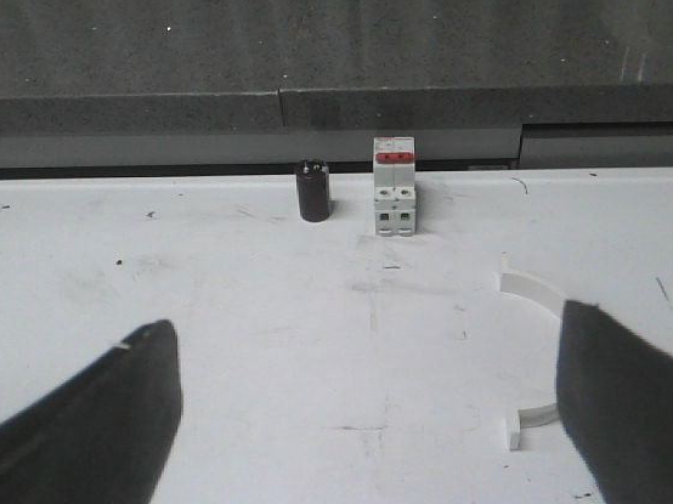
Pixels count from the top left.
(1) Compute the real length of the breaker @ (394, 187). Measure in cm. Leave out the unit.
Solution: 8.4
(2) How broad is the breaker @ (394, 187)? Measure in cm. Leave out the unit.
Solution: 3.4
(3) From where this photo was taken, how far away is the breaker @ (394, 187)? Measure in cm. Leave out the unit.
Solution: 50.5
